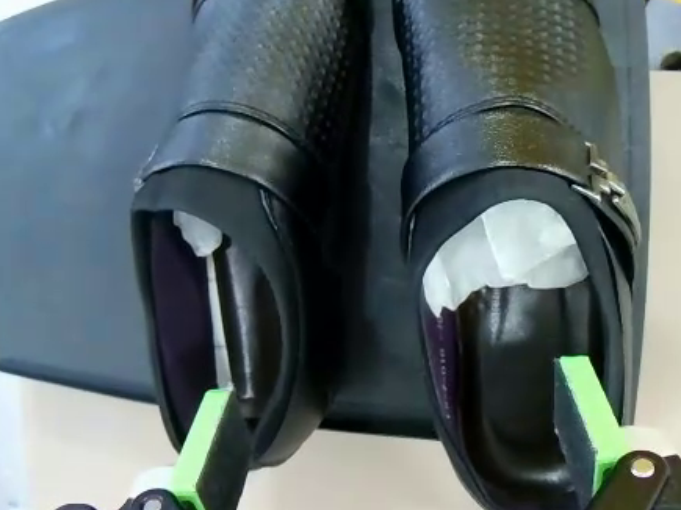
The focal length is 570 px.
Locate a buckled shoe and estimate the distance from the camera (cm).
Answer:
[512,140], 15.5 cm

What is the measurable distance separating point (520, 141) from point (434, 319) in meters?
0.065

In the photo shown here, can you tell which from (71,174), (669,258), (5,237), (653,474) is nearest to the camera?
(653,474)

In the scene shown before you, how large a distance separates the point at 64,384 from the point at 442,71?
31.3 cm

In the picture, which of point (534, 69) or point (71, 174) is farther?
point (71, 174)

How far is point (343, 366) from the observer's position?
281 mm

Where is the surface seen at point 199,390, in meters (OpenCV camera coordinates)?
(-0.066, 0.063, 0.255)

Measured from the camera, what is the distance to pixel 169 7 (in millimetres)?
283

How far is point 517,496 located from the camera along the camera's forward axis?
16.8 cm

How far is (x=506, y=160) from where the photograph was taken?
0.152 meters

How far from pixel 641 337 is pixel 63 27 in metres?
0.371

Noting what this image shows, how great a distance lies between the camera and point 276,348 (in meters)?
0.241

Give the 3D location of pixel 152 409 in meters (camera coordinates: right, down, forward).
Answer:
(-0.140, 0.114, 0.396)

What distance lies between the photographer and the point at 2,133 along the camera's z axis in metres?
0.340

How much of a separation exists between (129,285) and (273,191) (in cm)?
17.1

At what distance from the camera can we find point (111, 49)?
299 millimetres

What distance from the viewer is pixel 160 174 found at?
7.56 inches

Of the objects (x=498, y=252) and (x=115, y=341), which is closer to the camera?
(x=498, y=252)
